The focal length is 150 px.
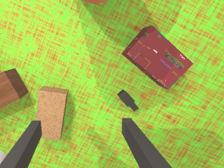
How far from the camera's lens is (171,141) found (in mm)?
243

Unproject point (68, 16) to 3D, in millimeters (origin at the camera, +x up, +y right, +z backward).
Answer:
(84, -55, -172)

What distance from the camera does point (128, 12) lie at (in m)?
0.187

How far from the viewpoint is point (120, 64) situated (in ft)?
0.656

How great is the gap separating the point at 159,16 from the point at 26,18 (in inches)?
6.45

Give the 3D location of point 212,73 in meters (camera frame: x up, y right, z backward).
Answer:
(0.014, 0.127, -0.229)

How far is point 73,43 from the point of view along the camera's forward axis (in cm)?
18.1

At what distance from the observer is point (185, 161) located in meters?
0.257

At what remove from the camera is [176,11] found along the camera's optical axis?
19.9cm

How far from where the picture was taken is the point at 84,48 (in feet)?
0.609

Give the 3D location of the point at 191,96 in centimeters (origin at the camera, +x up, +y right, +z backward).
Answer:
(-1.7, 10.5, -23.2)

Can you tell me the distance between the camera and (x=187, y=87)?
0.743 feet

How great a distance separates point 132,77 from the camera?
8.18 inches
